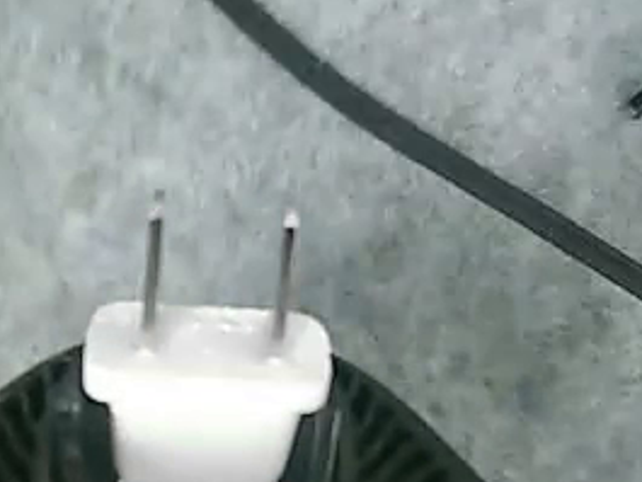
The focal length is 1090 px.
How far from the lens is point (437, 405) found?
0.699ft

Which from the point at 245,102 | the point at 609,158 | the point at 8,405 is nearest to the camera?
the point at 8,405

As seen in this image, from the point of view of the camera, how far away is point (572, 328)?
215 millimetres

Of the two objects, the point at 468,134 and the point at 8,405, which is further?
the point at 468,134

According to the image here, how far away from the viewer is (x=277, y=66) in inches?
7.18

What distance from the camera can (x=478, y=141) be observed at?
197 mm

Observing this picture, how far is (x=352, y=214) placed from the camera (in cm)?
19.5

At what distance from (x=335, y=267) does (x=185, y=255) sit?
1.09 inches

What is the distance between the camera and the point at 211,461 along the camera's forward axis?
0.389 ft

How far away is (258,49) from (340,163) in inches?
0.99

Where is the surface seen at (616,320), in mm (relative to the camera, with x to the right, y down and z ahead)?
(58, 16, 217)

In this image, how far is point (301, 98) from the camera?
0.185m

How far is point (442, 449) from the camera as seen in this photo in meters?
0.112

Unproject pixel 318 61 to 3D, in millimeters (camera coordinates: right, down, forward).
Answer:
(0, -30, 184)

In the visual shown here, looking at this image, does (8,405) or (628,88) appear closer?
(8,405)

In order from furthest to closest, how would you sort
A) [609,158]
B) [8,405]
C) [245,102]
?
[609,158] > [245,102] > [8,405]

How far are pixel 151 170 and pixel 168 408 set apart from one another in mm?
75

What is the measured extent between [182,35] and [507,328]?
0.084 metres

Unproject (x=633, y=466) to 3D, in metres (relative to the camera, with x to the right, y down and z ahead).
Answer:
(0.064, 0.046, 0.230)

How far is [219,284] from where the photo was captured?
19.3 cm

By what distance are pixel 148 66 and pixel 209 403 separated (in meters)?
0.079

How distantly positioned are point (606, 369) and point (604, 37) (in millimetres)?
66

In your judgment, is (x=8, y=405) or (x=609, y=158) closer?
(x=8, y=405)
